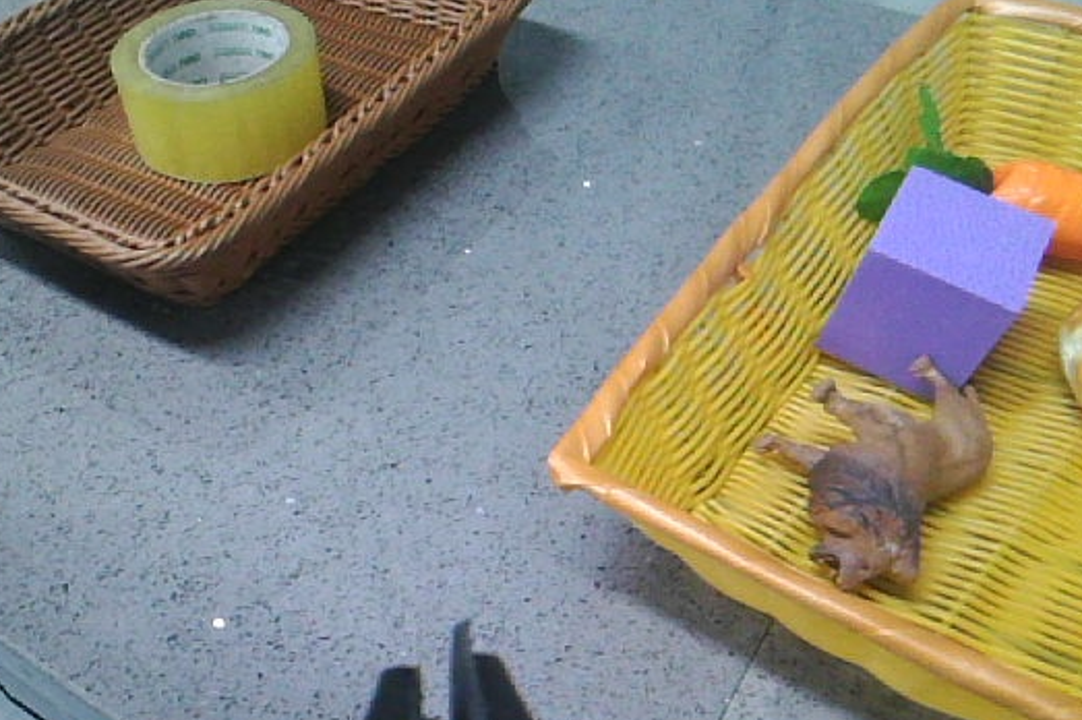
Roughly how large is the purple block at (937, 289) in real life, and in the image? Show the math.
Physical size: about 8.1 cm
Edge pixels: (892, 382), (985, 195)
Size in pixels = sqrt((985 - 892)^2 + (382 - 195)^2) = 209 px
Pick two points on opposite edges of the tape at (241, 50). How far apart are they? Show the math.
Physical size: about 10.5 cm
Edge pixels: (127, 113), (319, 65)
Size in pixels = sqrt((319 - 127)^2 + (113 - 65)^2) = 198 px
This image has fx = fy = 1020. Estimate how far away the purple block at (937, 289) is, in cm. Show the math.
Distance = focal length * physical size / size in pixels = 1020 * 8.1 / 209 = 39.5 cm
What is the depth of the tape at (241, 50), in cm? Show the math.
Distance = focal length * physical size / size in pixels = 1020 * 10.5 / 198 = 54.1 cm
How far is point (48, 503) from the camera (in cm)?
43.6
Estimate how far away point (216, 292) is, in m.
0.49
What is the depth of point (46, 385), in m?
0.48
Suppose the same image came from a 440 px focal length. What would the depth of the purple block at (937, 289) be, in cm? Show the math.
Distance = focal length * physical size / size in pixels = 440 * 8.1 / 209 = 17.1 cm
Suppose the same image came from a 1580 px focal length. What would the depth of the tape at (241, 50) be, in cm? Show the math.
Distance = focal length * physical size / size in pixels = 1580 * 10.5 / 198 = 83.8 cm
